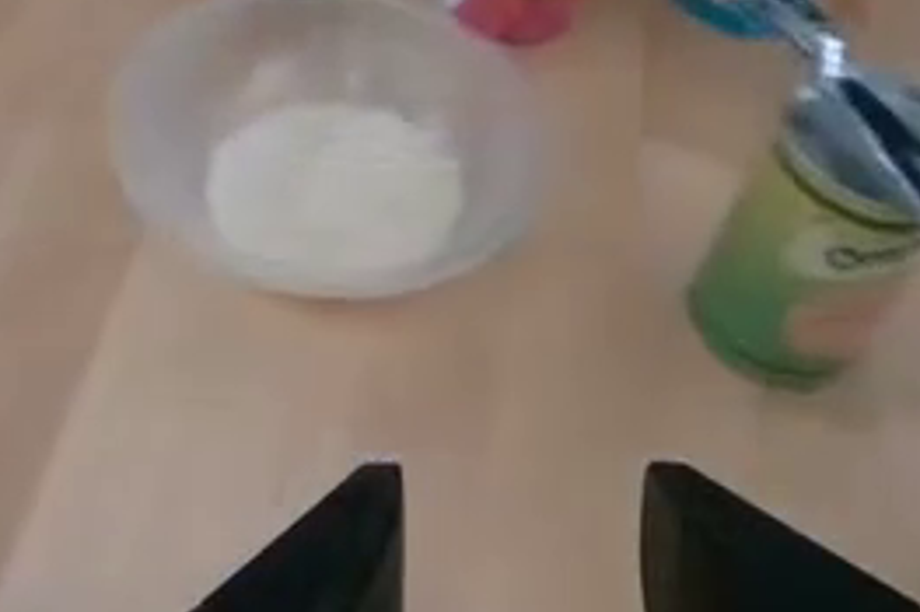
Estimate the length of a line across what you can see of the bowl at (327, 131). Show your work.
Actual span ≈ 15.4 cm
Edges: (113, 139), (540, 139)
Span in the image = 540 - 113 = 427 px
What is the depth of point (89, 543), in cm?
35.2
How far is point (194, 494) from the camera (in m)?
0.37
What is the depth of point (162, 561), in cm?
35.2
